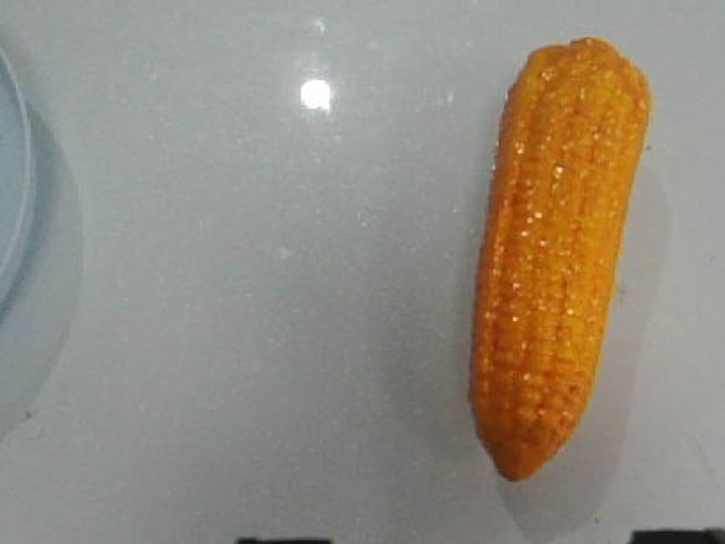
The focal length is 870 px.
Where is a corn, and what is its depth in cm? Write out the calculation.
Location: (574, 116)
Edges: (502, 473), (591, 38)
Apparent size = √((591 - 502)² + (473 - 38)²) = 444 px
Actual size ≈ 13.6 cm
Depth = focal length · actual size / apparent size = 870 · 13.6 / 444 = 26.6 cm
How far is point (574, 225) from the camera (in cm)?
25.6
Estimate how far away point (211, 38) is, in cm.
32.6
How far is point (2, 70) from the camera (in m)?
0.315
